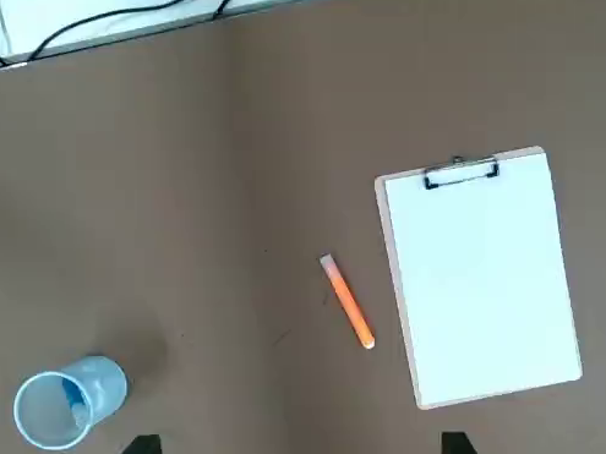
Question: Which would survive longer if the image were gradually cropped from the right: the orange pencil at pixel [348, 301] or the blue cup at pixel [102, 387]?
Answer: the blue cup

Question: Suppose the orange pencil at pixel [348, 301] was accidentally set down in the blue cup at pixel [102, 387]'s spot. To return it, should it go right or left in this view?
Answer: right

